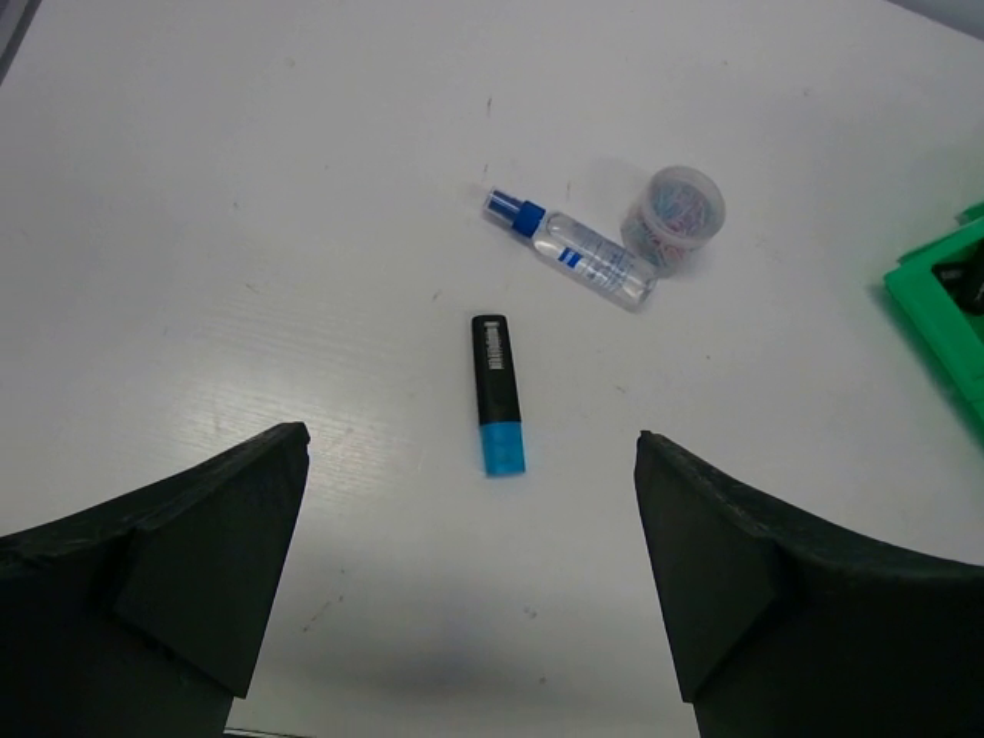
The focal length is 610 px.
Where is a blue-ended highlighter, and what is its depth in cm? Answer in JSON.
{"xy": [500, 423], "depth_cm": 37.9}
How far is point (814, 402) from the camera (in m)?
0.46
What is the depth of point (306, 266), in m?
0.39
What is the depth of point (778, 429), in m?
0.45
